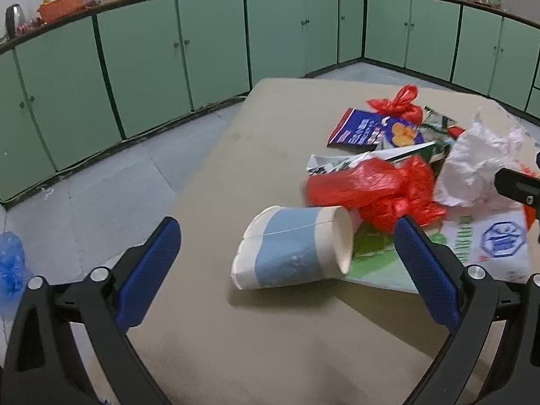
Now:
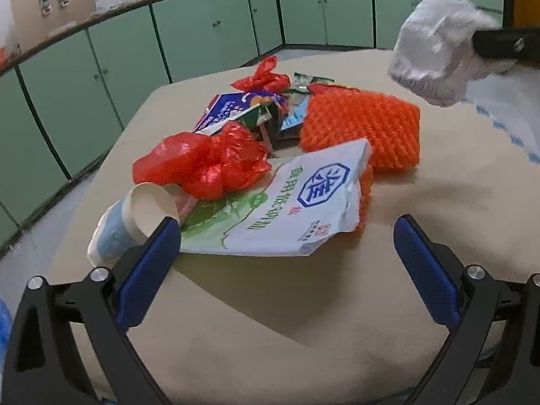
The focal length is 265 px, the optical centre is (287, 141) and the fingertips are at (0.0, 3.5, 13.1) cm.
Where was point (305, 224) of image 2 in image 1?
[501, 273]
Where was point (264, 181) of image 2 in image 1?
[437, 223]
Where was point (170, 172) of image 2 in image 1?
[362, 199]
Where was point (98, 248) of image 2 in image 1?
[257, 269]
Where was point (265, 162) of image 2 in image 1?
[439, 203]
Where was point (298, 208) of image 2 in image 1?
[486, 257]
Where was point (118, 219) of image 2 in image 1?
[306, 246]
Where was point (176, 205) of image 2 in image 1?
[352, 232]
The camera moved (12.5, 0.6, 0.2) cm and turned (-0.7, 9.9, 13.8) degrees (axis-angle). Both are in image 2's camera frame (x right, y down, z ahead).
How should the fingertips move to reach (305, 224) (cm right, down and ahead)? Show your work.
Same point in image 1: (501, 273)
Lens distortion: too large to triangulate
Estimated depth ≈ 13.6 cm
Right of the camera ≈ 1.0 cm
Down from the camera ≈ 4.4 cm
From the fingertips = (right, down, depth) − fingertips = (1.0, 4.4, 13.6) − (0.0, 3.5, 13.1) = (1.0, 0.9, 0.5) cm
Would closing now pinch that exact spot? maybe
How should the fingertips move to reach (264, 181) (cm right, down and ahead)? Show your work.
Same point in image 1: (437, 223)
Lens distortion: too large to triangulate
Estimated depth ≈ 20.6 cm
Right of the camera = (x − centre x) × depth / focal length = (264 − 287) × 20.6 / 265 = -1.8 cm
Down from the camera = (y − centre y) × depth / focal length = (181 − 141) × 20.6 / 265 = 3.1 cm
From the fingertips = (right, down, depth) − fingertips = (-1.8, 3.1, 20.6) − (0.0, 3.5, 13.1) = (-1.8, -0.4, 7.5) cm
Would closing now pinch that exact spot? no
